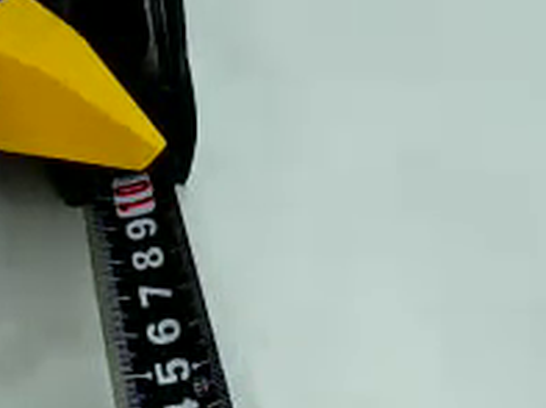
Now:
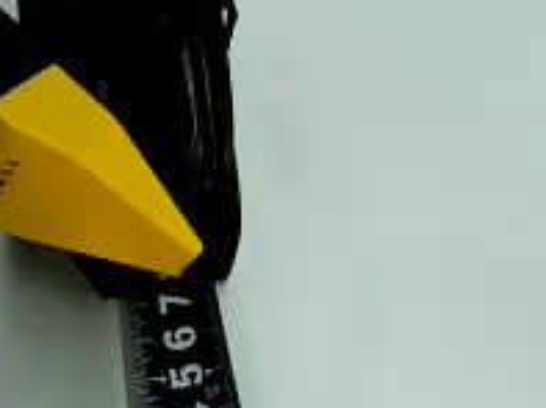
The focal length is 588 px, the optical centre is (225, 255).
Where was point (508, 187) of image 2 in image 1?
[469, 96]
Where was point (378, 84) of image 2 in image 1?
[337, 4]
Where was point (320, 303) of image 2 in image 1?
[287, 209]
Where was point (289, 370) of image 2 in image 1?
[261, 274]
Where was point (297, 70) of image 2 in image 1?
out of view
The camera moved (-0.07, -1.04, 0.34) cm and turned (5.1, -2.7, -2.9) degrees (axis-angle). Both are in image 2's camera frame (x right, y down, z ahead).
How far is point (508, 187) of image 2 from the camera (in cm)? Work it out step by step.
Match in image 1: (469, 96)
Lens distortion: too large to triangulate
Estimated depth ≈ 17.7 cm
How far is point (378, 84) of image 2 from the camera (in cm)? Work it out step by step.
Match in image 1: (337, 4)
Lens distortion: too large to triangulate
Estimated depth ≈ 20.7 cm
